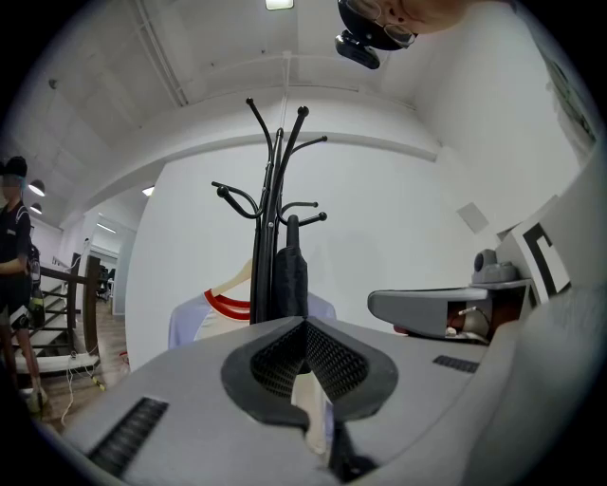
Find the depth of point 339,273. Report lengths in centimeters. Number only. 61
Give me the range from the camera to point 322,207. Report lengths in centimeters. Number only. 72
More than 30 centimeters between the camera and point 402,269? Yes.
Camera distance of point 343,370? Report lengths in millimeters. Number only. 62
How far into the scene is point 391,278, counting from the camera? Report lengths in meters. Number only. 0.60
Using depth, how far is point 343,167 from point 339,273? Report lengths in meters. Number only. 0.64
